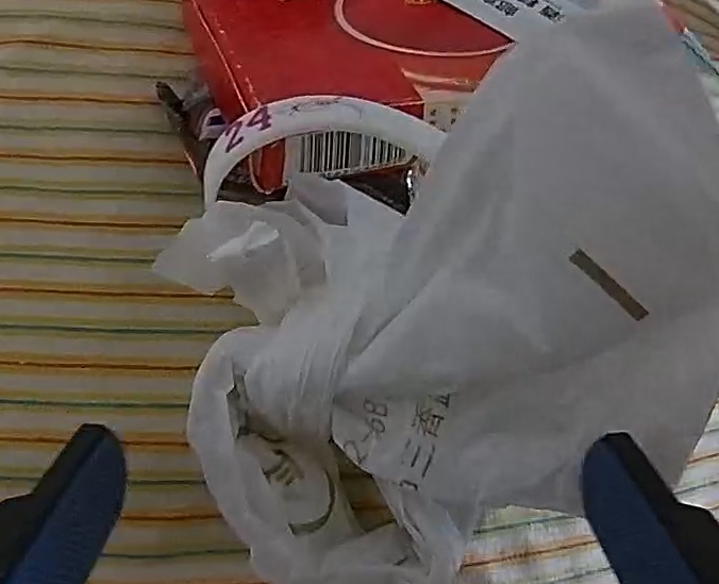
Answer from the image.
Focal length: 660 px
The distance from the camera to the spot at column 638, row 295 is 9.0 cm.
The distance between the lens and the spot at column 697, row 278 is 8.7 cm.
The camera is separated from the spot at column 704, row 278 by 8.6 cm.
The distance between the lens and the spot at column 616, row 484 is 9.2 cm.
The estimated depth of the spot at column 295, row 530 from the camera is 12.3 cm.
Looking through the camera, the spot at column 698, row 140 is about 7.7 cm away.
distance from the spot at column 638, row 295 to the spot at column 704, row 278 is roughly 1.0 cm
Straight-line distance, the spot at column 616, row 484 to the spot at column 295, row 530: 6.3 cm.
